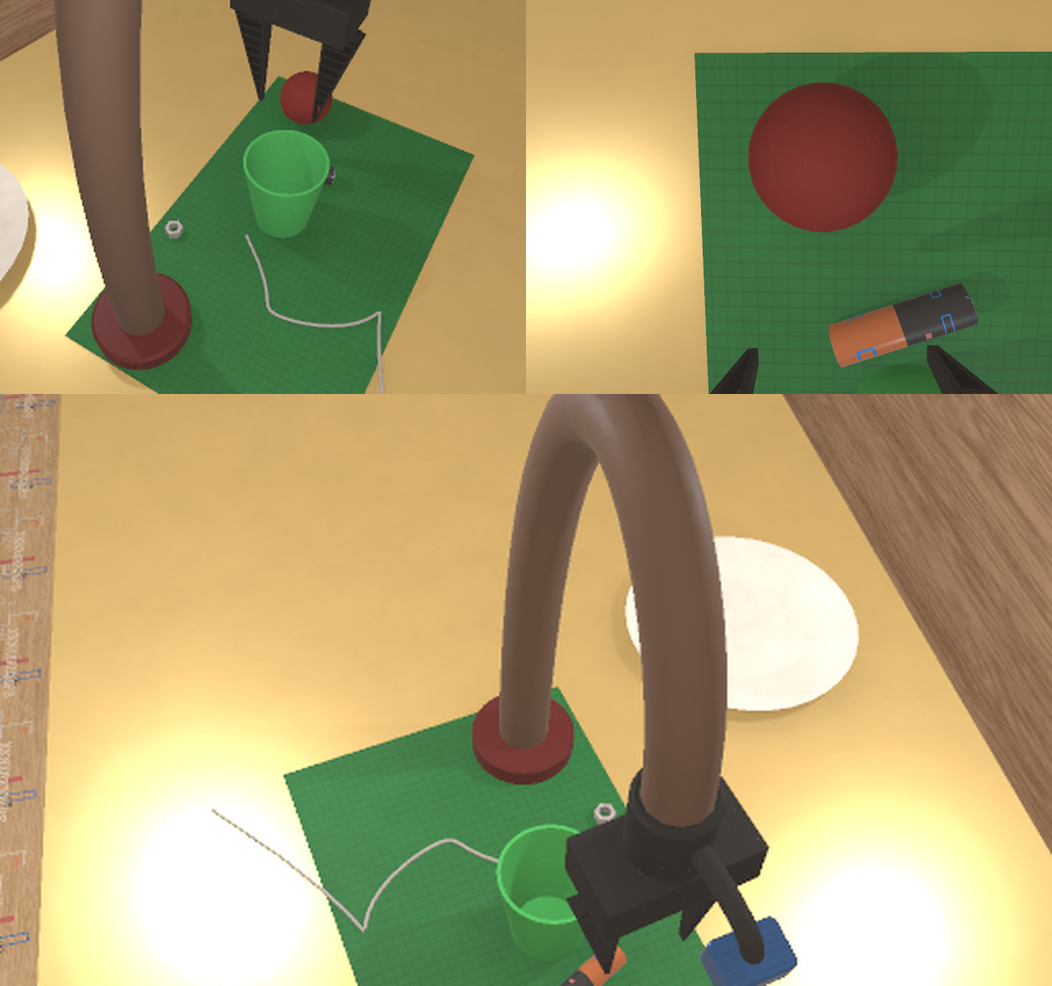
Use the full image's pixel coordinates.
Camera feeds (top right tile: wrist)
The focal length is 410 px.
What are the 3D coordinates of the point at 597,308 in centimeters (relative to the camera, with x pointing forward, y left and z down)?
(22.7, 10.4, 6.1)

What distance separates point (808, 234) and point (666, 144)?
0.085m

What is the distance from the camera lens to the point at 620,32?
20.1 cm

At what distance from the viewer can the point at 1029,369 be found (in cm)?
21.3

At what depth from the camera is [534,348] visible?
0.767 feet

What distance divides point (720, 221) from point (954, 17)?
150 mm

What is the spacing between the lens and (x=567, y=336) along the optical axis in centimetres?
23.1

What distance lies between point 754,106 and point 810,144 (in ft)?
0.227

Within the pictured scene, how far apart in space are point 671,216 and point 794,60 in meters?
0.100

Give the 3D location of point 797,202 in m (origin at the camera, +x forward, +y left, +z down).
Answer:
(0.149, -0.003, 0.002)

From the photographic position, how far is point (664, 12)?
19.8 centimetres

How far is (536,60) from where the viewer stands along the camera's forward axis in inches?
8.12

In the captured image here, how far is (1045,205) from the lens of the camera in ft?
0.648

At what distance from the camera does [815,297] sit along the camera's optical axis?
215 millimetres
